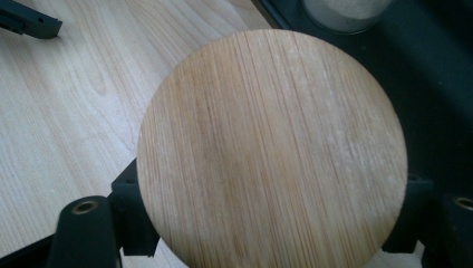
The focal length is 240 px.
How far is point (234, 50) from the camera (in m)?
0.061
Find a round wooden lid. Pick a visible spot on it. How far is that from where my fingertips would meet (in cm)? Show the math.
Where the fingertips would meet: at (255, 148), depth ≈ 11.2 cm
Round wooden lid: at (273, 168), depth ≈ 5.6 cm
Ahead = object depth − fingertip depth = 5.6 − 11.2 = -5.6 cm
Right of the fingertips ≈ 0.0 cm
Down from the fingertips ≈ 0.1 cm
Straight-line distance = √(ahead² + right² + down²) = √((-5.6)² + 0.0² + 0.1²) = 5.6 cm
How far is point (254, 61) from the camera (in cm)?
6.0
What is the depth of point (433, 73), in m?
0.161
